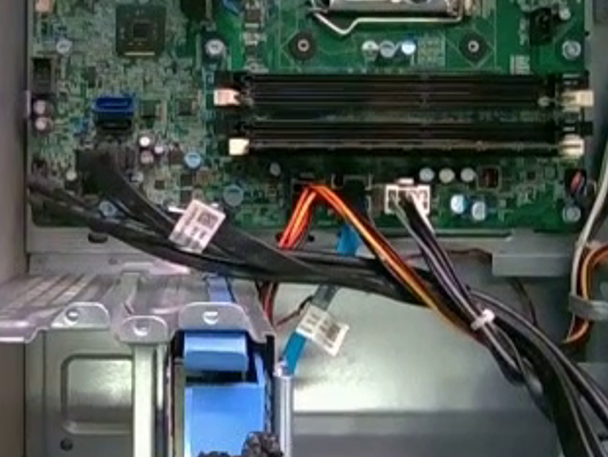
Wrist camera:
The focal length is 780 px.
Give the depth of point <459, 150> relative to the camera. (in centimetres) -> 34.6 cm
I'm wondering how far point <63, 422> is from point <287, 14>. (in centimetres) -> 20.9 cm
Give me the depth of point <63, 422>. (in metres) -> 0.347 m
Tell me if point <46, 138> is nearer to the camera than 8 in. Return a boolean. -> false
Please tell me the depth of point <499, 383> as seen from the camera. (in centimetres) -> 38.0 cm
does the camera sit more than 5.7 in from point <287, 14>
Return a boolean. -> true
